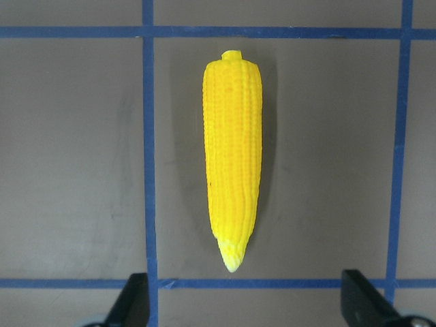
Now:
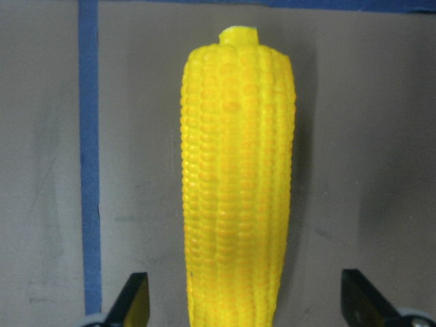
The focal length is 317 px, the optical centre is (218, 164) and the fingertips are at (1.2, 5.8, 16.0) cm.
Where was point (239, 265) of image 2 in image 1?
[236, 172]
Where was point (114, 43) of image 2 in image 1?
[163, 60]
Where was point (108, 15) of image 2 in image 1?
[159, 45]
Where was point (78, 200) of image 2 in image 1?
[141, 152]
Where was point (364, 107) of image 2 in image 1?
[304, 93]
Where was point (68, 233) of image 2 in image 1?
[135, 172]
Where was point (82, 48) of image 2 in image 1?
[144, 63]
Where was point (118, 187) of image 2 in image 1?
[165, 144]
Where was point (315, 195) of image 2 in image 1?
[280, 146]
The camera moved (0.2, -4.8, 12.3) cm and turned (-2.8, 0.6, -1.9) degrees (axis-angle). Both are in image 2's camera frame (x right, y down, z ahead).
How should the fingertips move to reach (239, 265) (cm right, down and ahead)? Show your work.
In image 1: (236, 172)
Lens distortion: small
With the camera's turn undone = (236, 172) rotated by (2.8, -0.6, 1.9) degrees = (233, 157)
Disparity in y = 157 - 265 = -108 px
Pixels from centre = 157 - 164 = -7 px
Depth = (focal length · move down - pixels from centre · move ahead) / disparity = (317 · (-4.8) - (-7) · 12.3) / (-108) = (-1521.6 - (-86.1)) / (-108) = -1435.5 / (-108) = 13.3 cm
Right of the camera = (x - centre x) · depth / focal length = (239 - 218) · 13.3 / 317 = 0.9 cm
Down from the camera = (y - centre y) · depth / focal length = (265 - 164) · 13.3 / 317 = 4.2 cm
Offset = (right, down, depth) - fingertips = (0.9, 4.2, 13.3) - (1.2, 5.8, 16.0) = (-0.3, -1.6, -2.7) cm
Between the fingers? no
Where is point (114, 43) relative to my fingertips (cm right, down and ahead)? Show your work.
In image 1: (163, 60)
Lens distortion: small
With the camera's turn undone = (163, 60) rotated by (2.8, -0.6, 1.9) degrees = (162, 40)
Disparity in x = 162 - 114 = 48 px
Pixels from centre = 162 - 218 = -56 px
Depth = (focal length · move right - pixels from centre · move ahead) / disparity = (317 · 0.2 - (-56) · 12.3) / 48 = (63.4 - (-688.8)) / 48 = 752.2 / 48 = 15.7 cm
Right of the camera = (x - centre x) · depth / focal length = (114 - 218) · 15.7 / 317 = -5.2 cm
Down from the camera = (y - centre y) · depth / focal length = (43 - 164) · 15.7 / 317 = -6.0 cm
Offset = (right, down, depth) - fingertips = (-5.2, -6.0, 15.7) - (1.2, 5.8, 16.0) = (-6.4, -11.8, -0.3) cm
Between the fingers? no
